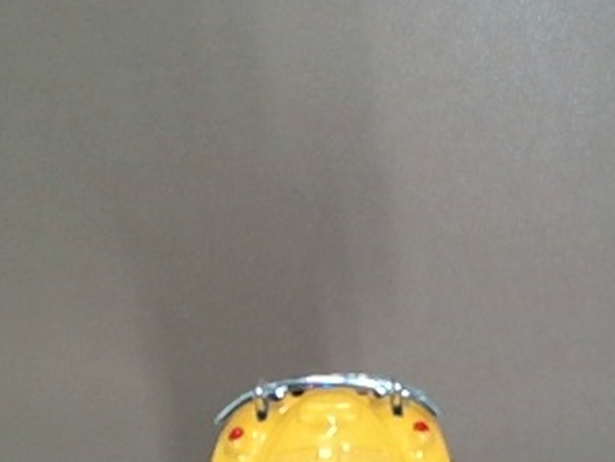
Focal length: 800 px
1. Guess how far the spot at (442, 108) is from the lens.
23.8 cm
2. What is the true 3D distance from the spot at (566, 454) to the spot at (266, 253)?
10.9 cm
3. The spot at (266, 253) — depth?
24.0 cm
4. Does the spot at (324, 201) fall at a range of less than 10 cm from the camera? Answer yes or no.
no
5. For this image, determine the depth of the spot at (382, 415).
14.2 cm
